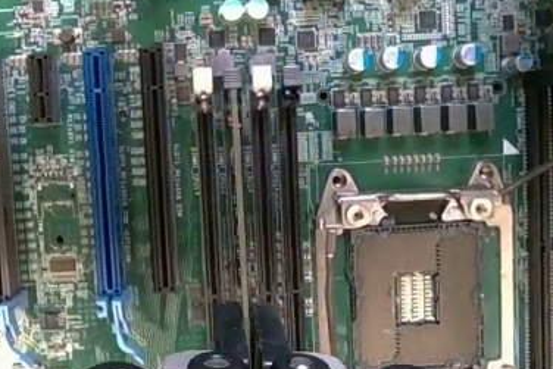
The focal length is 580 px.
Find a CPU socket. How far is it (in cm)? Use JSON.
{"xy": [421, 293], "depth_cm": 22.4}
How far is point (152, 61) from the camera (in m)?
0.209
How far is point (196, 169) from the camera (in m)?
0.222
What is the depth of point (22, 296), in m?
0.223
